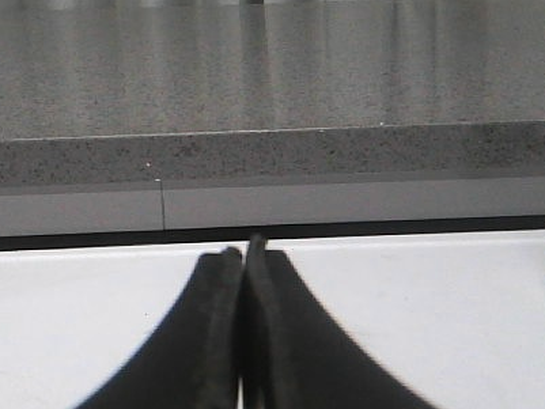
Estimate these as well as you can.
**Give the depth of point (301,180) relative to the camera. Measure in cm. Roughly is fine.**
Approximately 53 centimetres.

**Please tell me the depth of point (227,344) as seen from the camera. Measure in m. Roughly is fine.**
About 0.09 metres from the camera.

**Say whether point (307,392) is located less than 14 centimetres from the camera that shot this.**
Yes

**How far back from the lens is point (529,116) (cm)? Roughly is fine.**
52 centimetres, roughly.

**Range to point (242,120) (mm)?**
Approximately 533 millimetres.

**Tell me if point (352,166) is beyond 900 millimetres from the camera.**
No

